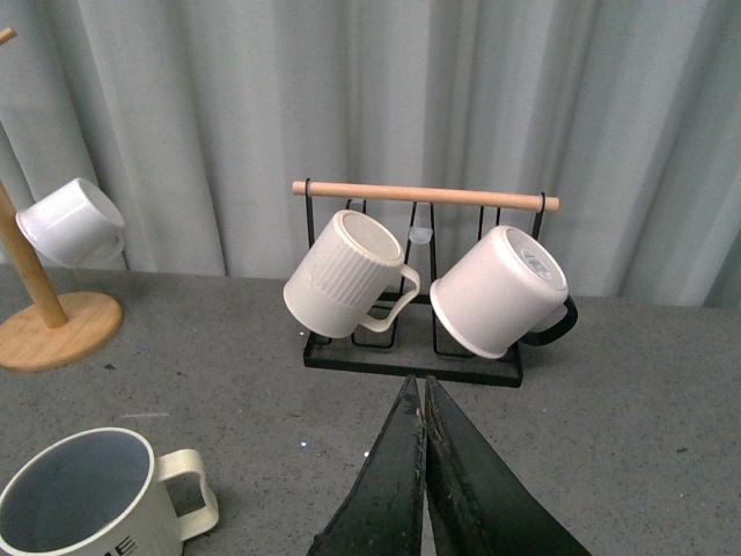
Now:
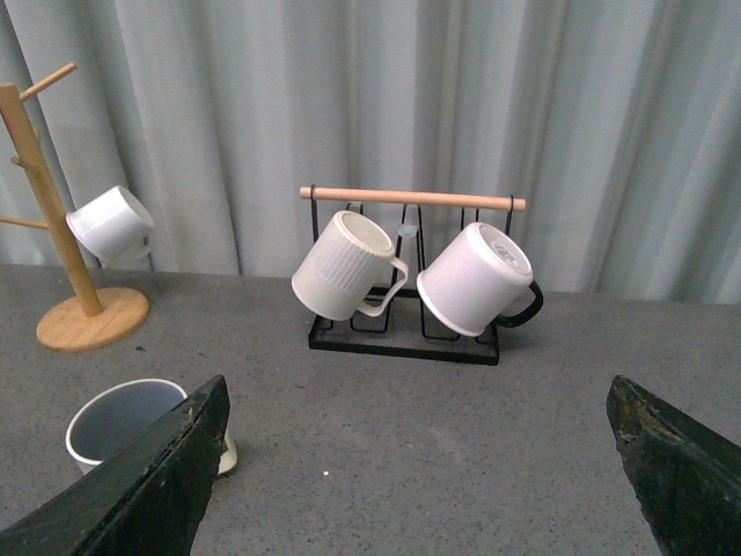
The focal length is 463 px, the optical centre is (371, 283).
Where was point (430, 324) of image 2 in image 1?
[442, 339]
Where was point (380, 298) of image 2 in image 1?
[386, 306]
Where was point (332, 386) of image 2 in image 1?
[332, 414]
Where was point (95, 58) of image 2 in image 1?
[48, 24]
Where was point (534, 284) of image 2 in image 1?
[569, 300]
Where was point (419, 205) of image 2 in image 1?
[432, 202]
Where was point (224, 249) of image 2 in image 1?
[207, 247]
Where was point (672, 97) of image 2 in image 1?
[726, 76]
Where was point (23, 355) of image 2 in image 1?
out of view
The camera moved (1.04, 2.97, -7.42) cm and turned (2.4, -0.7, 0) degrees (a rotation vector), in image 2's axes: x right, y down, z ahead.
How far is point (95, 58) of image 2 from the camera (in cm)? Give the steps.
In image 1: (48, 24)
Lens distortion: small
Without the rotation = (48, 24) rotated by (-2.4, 0.7, 0) degrees = (63, 51)
Parallax in x = 63 - 95 = -32 px
Pixels from centre = 63 - 371 = -308 px
Depth = (focal length * move right - pixels from centre * move ahead) / parallax = (463 * 1.04 - (-308) * (-7.42)) / (-32) = (481.52 - 2285.36) / (-32) = -1803.84 / (-32) = 56.4 cm
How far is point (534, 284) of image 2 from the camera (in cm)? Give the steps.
In image 1: (569, 300)
Lens distortion: small
Without the rotation = (569, 300) rotated by (-2.4, 0.7, 0) degrees = (576, 320)
Parallax in x = 576 - 534 = 42 px
Pixels from centre = 576 - 371 = 205 px
Depth = (focal length * move right - pixels from centre * move ahead) / parallax = (463 * 1.04 - 205 * (-7.42)) / 42 = (481.52 - (-1521.1)) / 42 = 2002.62 / 42 = 47.7 cm
